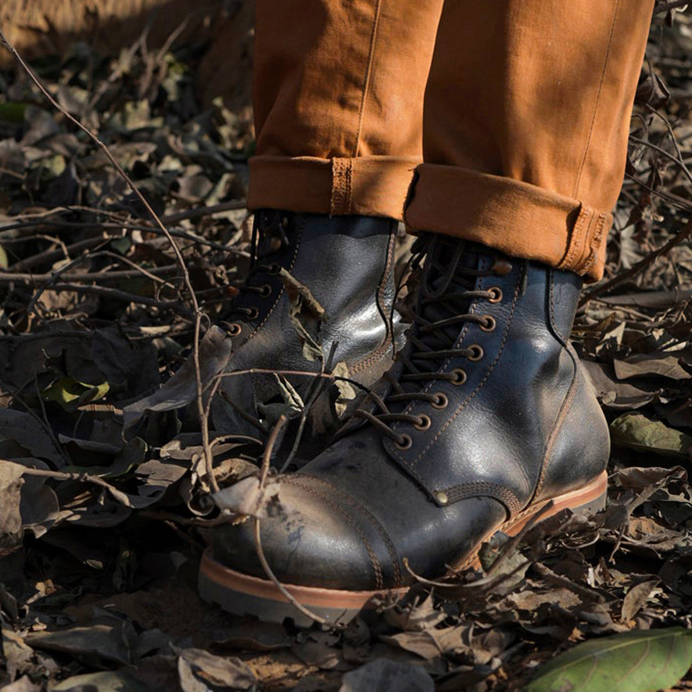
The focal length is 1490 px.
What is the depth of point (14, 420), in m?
1.136
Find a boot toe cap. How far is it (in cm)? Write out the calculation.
Location: (305, 542)
Endpoints: (214, 529), (386, 557)
Size in the image = √((386 − 214)² + (557 − 529)²) = 174 px
Real size ≈ 10.8 cm
Depth = focal length × real size ÷ size in the image = 1490 × 10.8 ÷ 174 = 92.5 cm
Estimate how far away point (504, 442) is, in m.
0.999
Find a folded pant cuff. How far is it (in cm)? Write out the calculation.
Location: (510, 217)
Endpoints: (410, 188), (603, 244)
Size in the image = √((603 − 410)² + (244 − 188)²) = 201 px
Real size ≈ 13.4 cm
Depth = focal length × real size ÷ size in the image = 1490 × 13.4 ÷ 201 = 99.3 cm
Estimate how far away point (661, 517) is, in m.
1.111
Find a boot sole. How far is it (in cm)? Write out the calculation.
Location: (353, 601)
Endpoints: (204, 598), (605, 504)
Size in the image = √((605 − 204)² + (598 − 504)²) = 412 px
Real size ≈ 25.5 cm
Depth = focal length × real size ÷ size in the image = 1490 × 25.5 ÷ 412 = 92.2 cm
